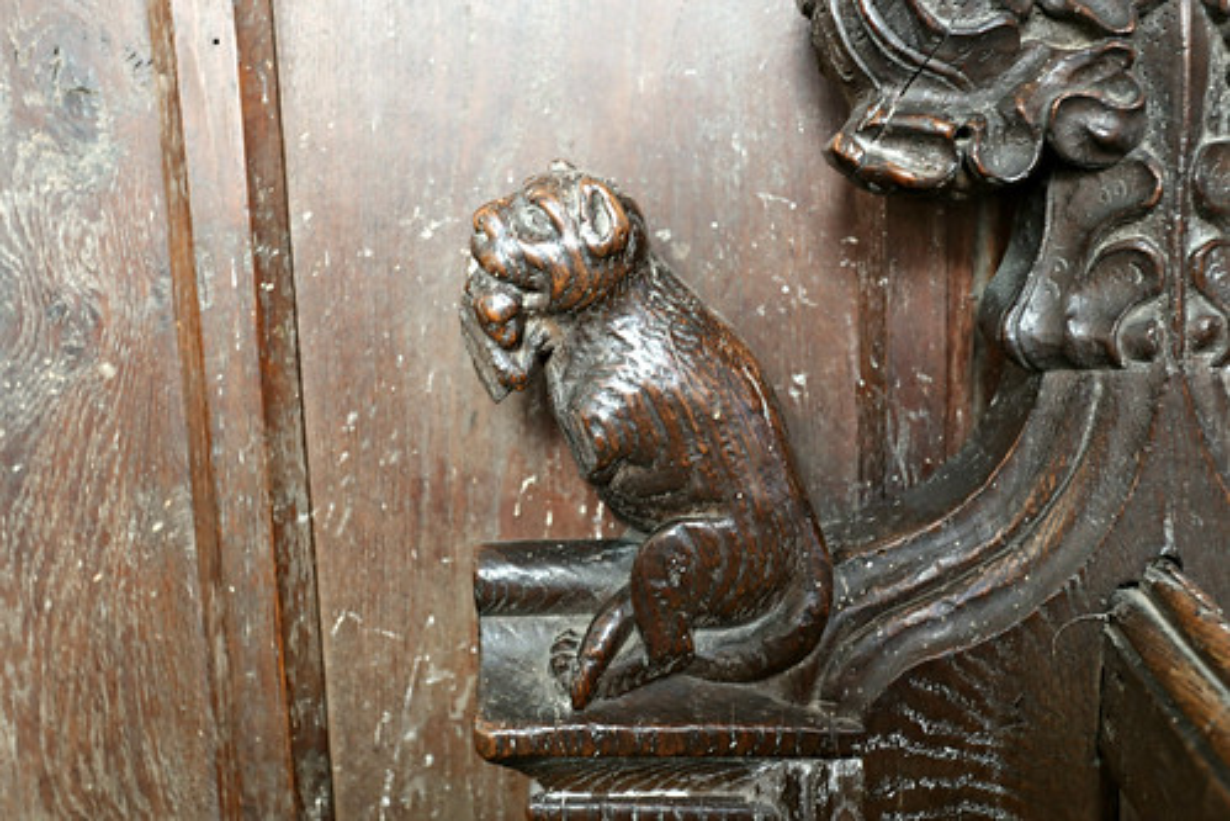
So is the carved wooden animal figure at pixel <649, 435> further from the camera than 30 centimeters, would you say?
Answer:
Yes.
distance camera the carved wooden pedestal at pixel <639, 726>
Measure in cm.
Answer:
About 54.0 centimeters.
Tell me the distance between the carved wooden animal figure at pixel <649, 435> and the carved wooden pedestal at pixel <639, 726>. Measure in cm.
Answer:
About 8.2 centimeters.
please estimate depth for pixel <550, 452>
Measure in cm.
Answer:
About 62.1 centimeters.
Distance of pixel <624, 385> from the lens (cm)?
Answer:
About 53.8 centimeters.
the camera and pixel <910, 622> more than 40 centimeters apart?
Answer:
Yes.
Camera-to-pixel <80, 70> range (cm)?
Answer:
About 59.9 centimeters.
